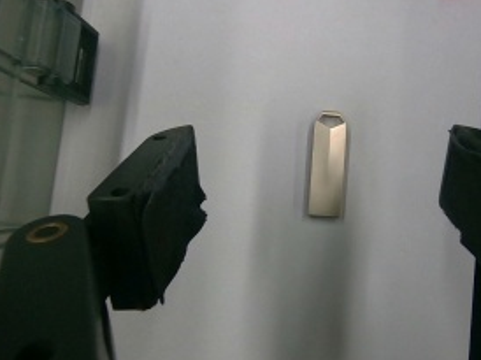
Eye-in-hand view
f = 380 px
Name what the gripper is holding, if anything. nothing
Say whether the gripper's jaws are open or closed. open
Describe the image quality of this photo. The photo is slightly soft and grainy, with dim, muted lighting.
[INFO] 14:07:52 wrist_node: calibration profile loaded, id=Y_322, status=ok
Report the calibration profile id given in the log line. The calibration profile id is Y_322.
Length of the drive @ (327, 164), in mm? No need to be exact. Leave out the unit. 39
